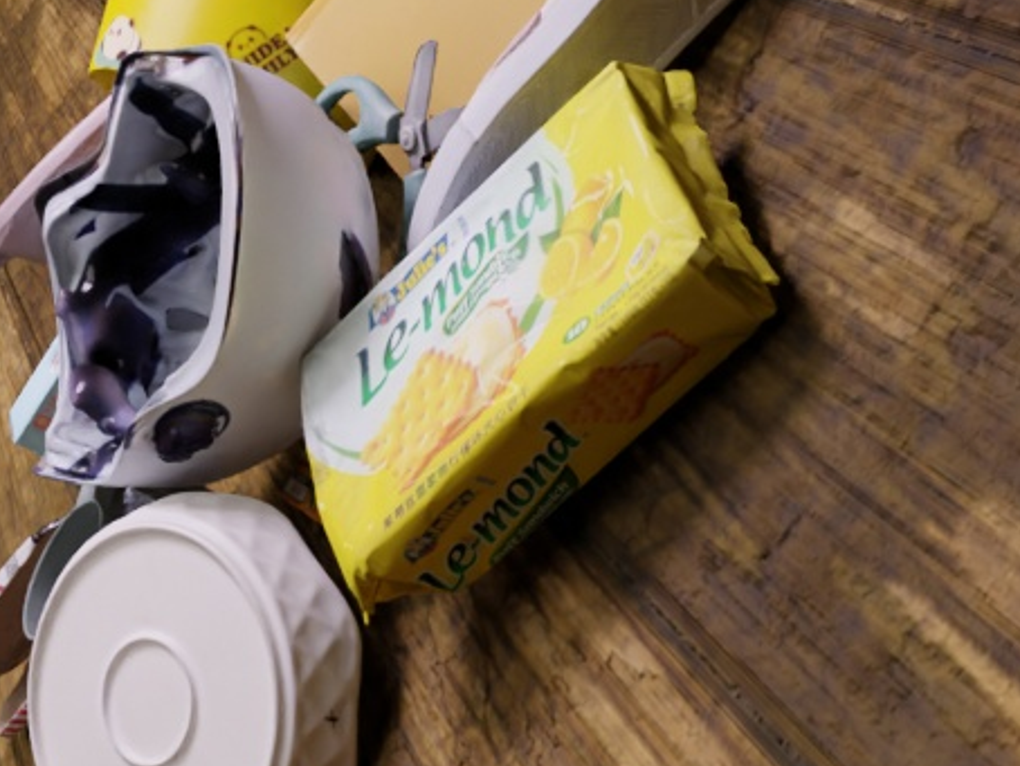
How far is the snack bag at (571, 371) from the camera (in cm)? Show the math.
Opposite edges: (319, 520), (717, 162)
Physical size ≈ 23.5 cm
Apparent size = √((717 − 319)² + (520 − 162)²) = 535 px
Focal length ≈ 2060 px
Depth = focal length × physical size ÷ apparent size = 2060 × 23.5 ÷ 535 = 90.5 cm
